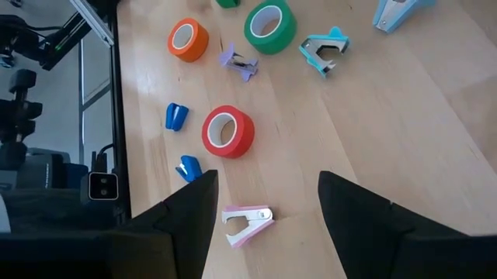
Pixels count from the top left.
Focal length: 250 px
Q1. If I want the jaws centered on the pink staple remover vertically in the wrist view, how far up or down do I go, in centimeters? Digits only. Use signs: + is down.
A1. 11.3

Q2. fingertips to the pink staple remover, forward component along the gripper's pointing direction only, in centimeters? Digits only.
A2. 12.5

